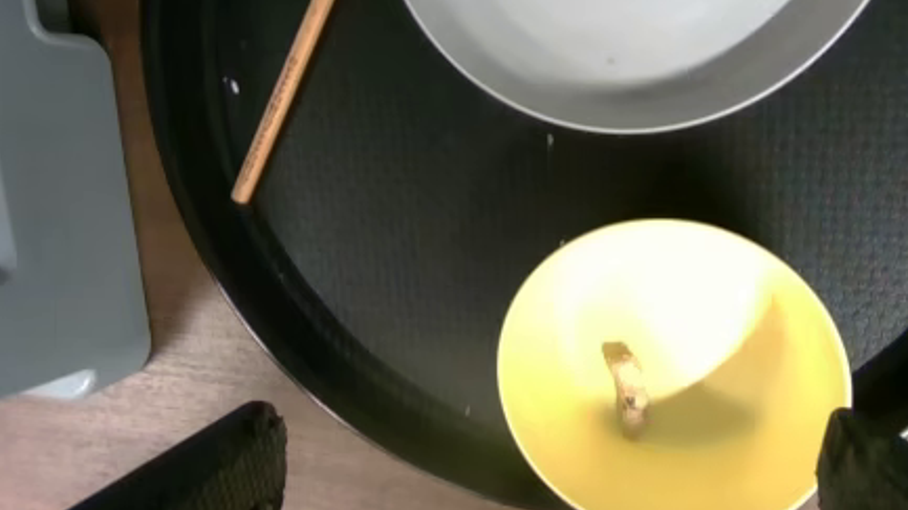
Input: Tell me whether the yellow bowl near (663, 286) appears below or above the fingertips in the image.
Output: above
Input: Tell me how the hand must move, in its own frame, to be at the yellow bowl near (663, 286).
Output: right 4.5 cm / down 7.5 cm / forward 15.8 cm
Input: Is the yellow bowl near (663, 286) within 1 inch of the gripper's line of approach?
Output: no
